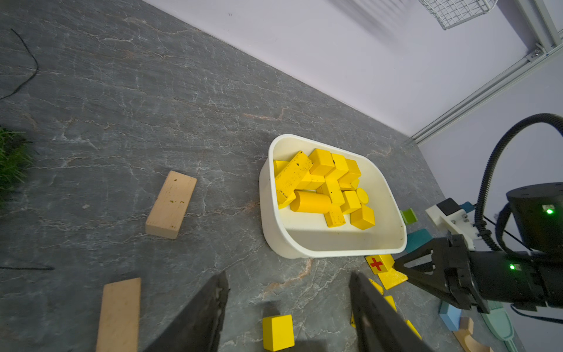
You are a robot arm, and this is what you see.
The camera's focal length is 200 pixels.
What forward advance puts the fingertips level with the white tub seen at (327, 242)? 17.1 cm
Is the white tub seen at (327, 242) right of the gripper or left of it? right
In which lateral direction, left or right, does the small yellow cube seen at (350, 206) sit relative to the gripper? right
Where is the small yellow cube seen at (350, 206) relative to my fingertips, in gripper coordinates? right 11.5 cm, down 11.2 cm, forward 21.6 cm
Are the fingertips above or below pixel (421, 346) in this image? above
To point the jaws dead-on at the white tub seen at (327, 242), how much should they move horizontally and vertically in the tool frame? right 6.9 cm, down 14.5 cm
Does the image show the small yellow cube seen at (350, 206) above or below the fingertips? above
